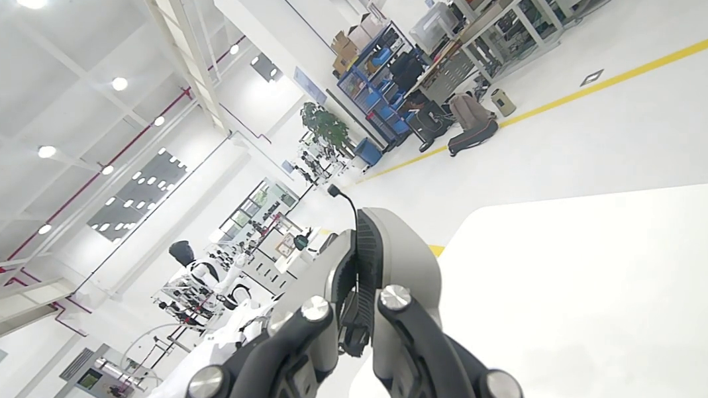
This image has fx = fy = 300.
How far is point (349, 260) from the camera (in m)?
0.110
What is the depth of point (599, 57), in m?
2.306
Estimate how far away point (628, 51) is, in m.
2.068
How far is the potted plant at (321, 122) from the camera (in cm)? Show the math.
True size ≈ 117.3 cm
Edge pixels: (302, 108), (351, 144)
Size in pixels = √((351 - 302)² + (144 - 108)²) = 61 px
Depth = focal length · true size / size in pixels = 300 · 117.3 / 61 = 576.9 cm
